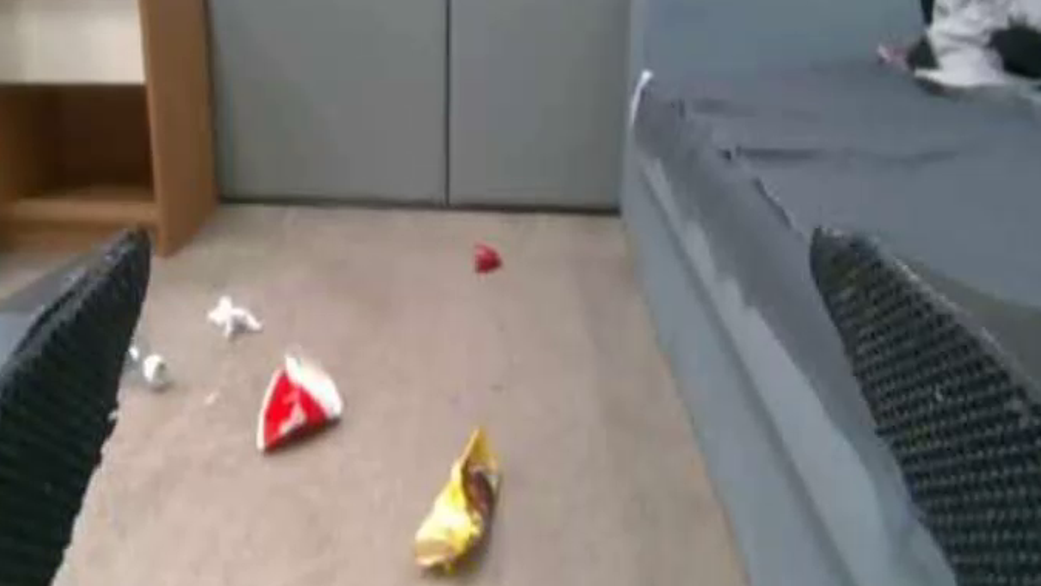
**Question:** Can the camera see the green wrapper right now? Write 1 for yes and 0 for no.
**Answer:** 0

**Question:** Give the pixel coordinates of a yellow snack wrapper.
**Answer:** 458,503

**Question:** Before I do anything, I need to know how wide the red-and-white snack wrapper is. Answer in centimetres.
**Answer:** The red-and-white snack wrapper: about 10.5 cm.

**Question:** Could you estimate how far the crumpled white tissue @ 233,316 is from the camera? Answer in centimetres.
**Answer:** The depth is 123.4 cm.

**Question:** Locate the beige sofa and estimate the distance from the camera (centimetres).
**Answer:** No beige sofa in view, so I can't say.

